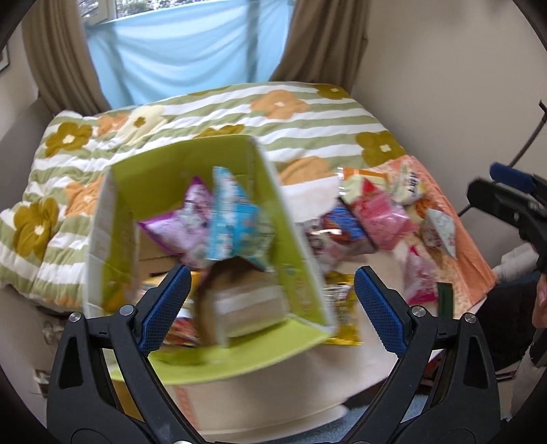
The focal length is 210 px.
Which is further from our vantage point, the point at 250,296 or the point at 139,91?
the point at 139,91

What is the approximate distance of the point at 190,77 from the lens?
3.492 ft

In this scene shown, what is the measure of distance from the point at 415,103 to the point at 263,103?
0.797 meters

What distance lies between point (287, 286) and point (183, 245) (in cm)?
14.8

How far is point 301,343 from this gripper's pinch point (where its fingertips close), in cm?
10.0

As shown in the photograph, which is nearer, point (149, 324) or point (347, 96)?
point (149, 324)

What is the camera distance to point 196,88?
1129mm

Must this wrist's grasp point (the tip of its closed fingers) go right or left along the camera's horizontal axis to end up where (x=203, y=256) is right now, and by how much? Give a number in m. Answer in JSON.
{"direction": "left", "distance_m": 0.092}

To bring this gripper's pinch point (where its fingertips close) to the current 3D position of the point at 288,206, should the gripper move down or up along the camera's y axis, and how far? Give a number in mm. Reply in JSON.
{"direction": "up", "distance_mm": 40}

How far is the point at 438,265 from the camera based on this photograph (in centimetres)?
34.6

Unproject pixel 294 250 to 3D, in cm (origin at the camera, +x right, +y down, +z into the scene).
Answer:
(2.4, 4.4, 22.9)

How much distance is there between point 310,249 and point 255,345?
158mm

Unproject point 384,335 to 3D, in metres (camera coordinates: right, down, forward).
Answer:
(0.051, 0.057, 0.074)

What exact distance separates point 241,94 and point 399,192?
0.980 m

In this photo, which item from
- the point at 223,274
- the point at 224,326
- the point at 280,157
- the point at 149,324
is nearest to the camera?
the point at 149,324

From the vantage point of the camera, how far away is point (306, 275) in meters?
0.207

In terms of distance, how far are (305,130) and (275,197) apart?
71.4 centimetres

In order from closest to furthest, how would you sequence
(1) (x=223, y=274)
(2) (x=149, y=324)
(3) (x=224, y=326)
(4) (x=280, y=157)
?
(2) (x=149, y=324)
(3) (x=224, y=326)
(1) (x=223, y=274)
(4) (x=280, y=157)

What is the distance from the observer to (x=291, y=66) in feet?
3.781

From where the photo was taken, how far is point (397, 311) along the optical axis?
7.0cm

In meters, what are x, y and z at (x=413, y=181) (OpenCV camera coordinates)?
(0.291, -0.059, 0.364)

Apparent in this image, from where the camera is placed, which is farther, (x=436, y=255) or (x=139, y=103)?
(x=139, y=103)

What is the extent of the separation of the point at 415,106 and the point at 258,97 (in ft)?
2.738

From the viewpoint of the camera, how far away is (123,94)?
3.311ft

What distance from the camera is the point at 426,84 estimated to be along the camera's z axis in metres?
0.663

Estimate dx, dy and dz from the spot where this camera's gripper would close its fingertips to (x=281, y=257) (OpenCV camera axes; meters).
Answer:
(0.011, 0.026, 0.140)

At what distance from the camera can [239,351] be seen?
21.1 centimetres
